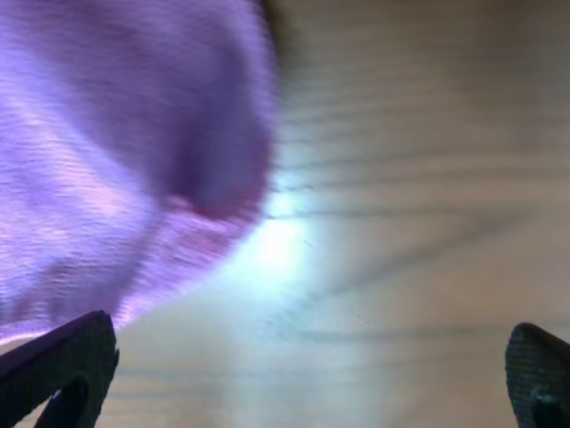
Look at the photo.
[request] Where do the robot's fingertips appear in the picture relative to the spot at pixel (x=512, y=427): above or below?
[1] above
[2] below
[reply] 1
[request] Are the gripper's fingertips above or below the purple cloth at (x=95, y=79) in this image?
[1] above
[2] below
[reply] 2
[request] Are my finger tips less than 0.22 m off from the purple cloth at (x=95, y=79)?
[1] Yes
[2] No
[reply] 1
